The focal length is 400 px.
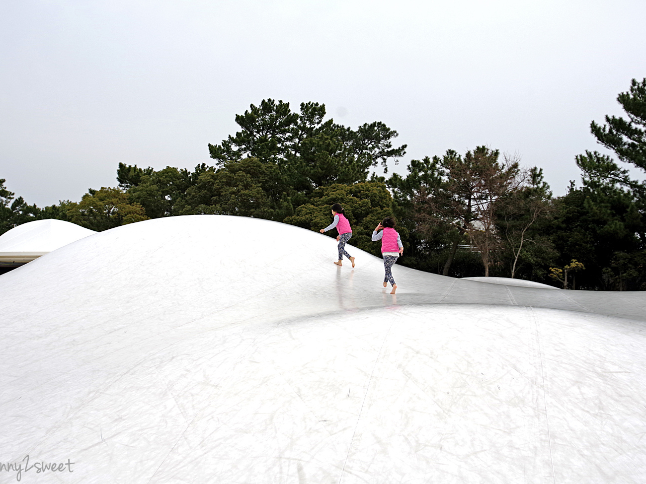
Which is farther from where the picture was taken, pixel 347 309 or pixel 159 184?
pixel 159 184

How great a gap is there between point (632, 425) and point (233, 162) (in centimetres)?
3241

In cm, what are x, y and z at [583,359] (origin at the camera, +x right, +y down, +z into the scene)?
(253, 114, 389)

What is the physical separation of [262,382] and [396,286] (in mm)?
5006

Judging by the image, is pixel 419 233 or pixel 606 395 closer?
pixel 606 395

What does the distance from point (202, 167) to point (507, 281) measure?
110 ft

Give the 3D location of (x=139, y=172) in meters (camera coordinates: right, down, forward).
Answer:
(-23.83, -9.01, 52.83)

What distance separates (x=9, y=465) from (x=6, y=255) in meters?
22.8

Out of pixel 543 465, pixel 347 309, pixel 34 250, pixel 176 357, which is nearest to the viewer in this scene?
pixel 543 465

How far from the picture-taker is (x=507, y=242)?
89.6 feet

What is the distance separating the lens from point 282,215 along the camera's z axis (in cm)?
2969

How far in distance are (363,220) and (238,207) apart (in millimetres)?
9569

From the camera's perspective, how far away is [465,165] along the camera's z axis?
26.6 meters

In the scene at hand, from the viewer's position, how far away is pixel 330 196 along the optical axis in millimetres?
28659

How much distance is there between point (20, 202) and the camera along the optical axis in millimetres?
51453

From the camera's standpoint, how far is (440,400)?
341 centimetres

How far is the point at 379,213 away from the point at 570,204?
13.6 meters

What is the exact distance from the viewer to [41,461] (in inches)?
125

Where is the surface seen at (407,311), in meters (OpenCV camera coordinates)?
(1.09, 0.89, 5.17)

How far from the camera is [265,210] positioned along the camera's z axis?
3001 cm

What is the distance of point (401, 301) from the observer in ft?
20.8

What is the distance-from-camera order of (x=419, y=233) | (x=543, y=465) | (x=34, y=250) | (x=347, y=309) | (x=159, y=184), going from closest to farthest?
(x=543, y=465), (x=347, y=309), (x=34, y=250), (x=419, y=233), (x=159, y=184)

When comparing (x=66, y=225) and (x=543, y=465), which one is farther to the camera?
(x=66, y=225)
